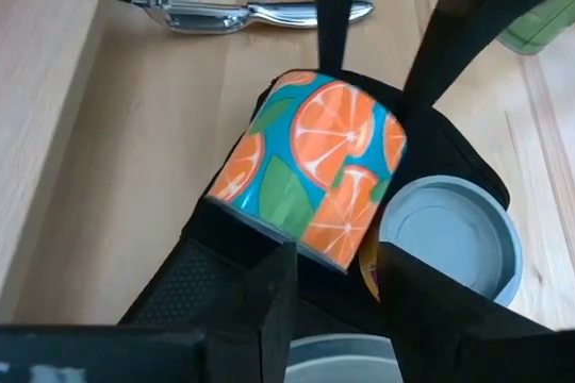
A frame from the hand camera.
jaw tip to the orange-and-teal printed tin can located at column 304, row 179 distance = 27 mm
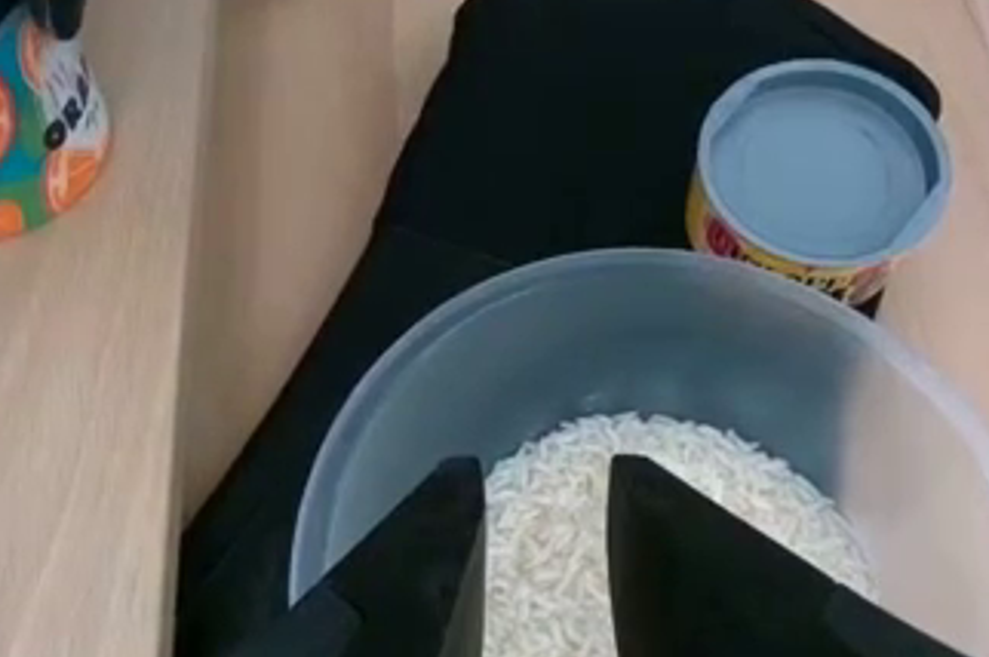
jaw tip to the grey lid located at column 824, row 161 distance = 195 mm
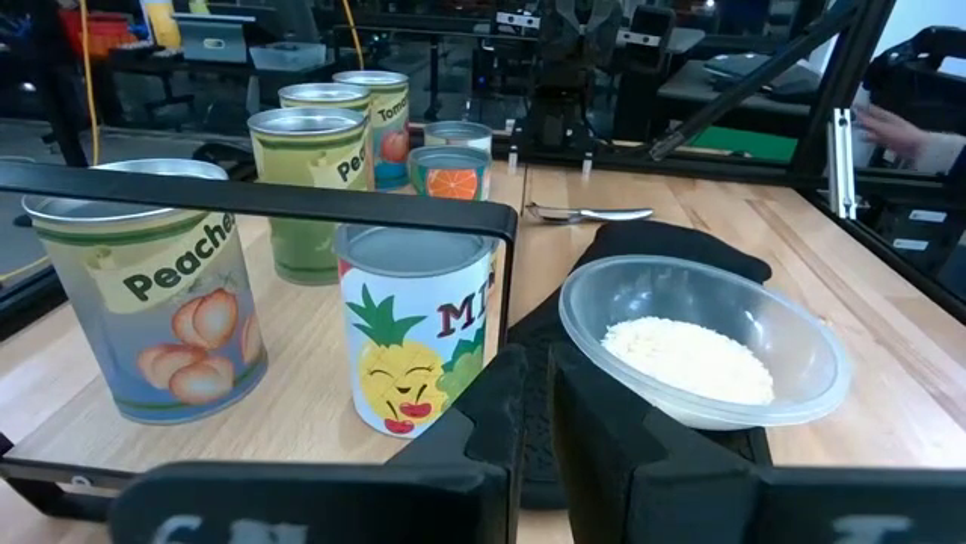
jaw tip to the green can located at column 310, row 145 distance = 220 mm
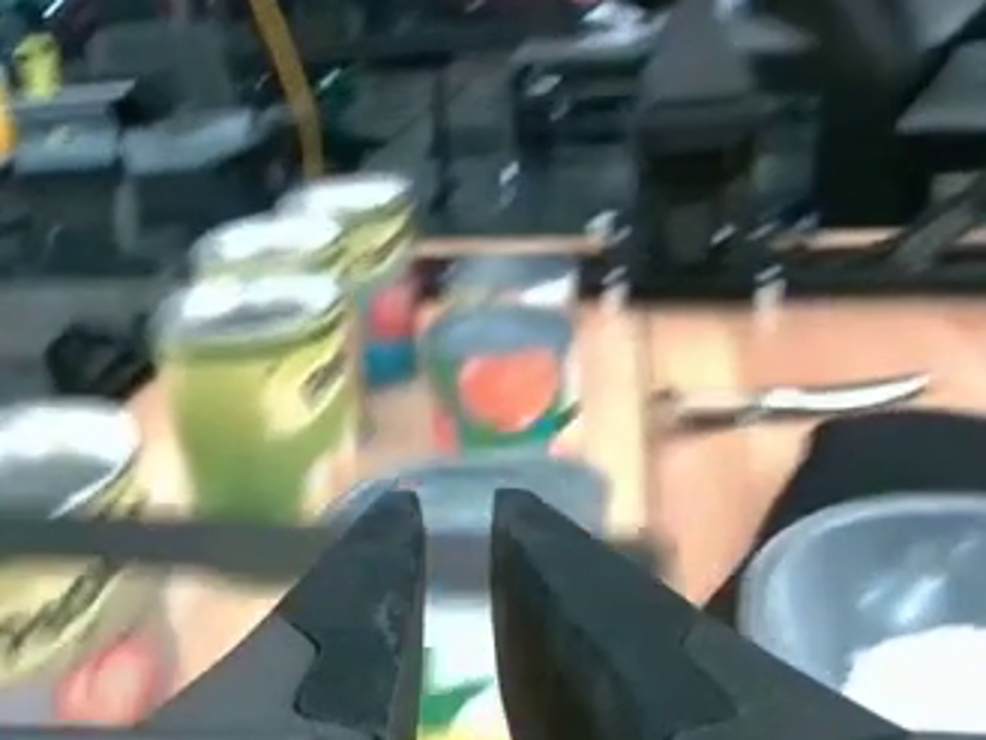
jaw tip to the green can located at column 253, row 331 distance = 215 mm
